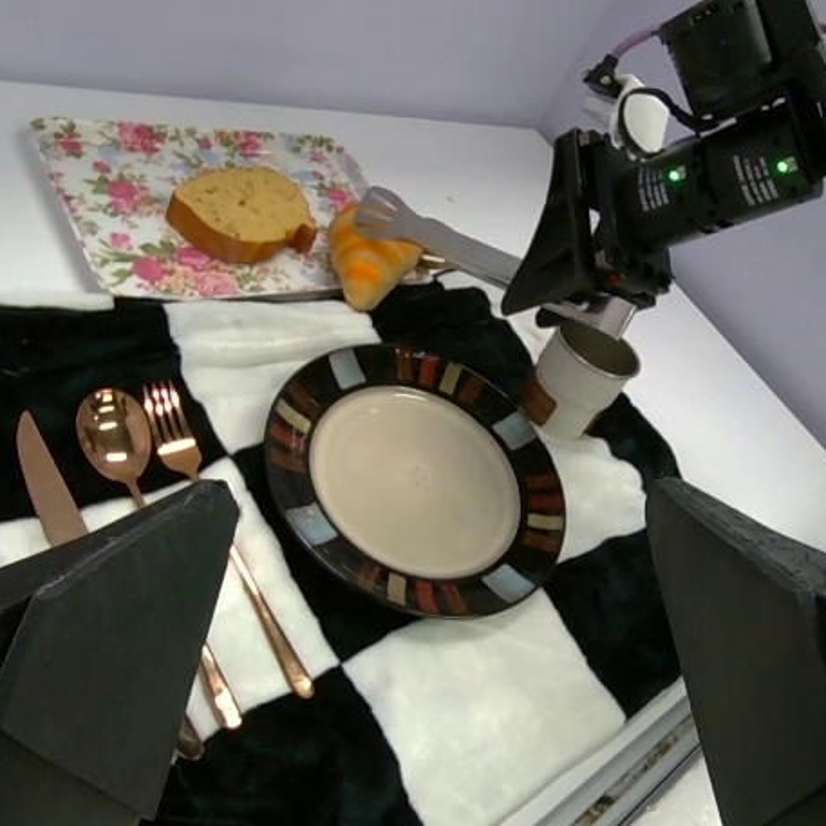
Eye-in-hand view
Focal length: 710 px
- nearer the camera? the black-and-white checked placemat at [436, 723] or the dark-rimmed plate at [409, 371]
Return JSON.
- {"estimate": "black-and-white checked placemat"}
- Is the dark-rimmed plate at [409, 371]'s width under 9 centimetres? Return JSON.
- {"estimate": false}
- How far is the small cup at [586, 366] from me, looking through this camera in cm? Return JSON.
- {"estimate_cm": 54.1}
